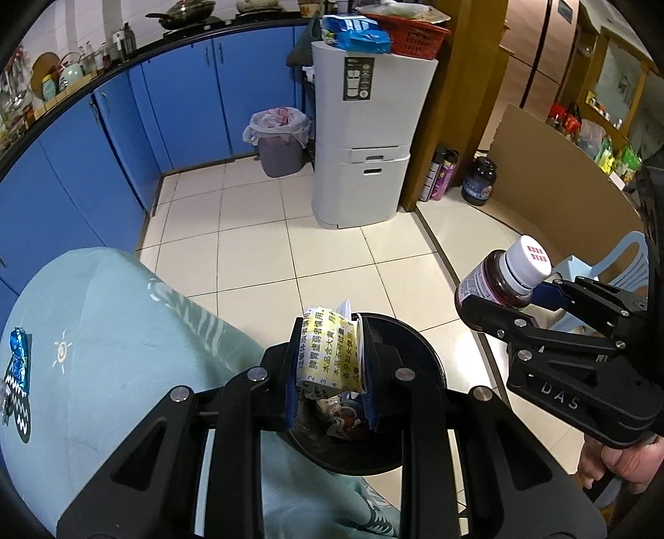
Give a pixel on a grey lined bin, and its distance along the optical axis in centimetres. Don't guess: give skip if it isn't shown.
(x=278, y=140), 106.2 centimetres
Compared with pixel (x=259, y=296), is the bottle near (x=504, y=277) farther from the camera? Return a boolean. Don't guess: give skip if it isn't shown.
false
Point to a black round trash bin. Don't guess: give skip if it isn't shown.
(x=419, y=348)
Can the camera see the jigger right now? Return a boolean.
false
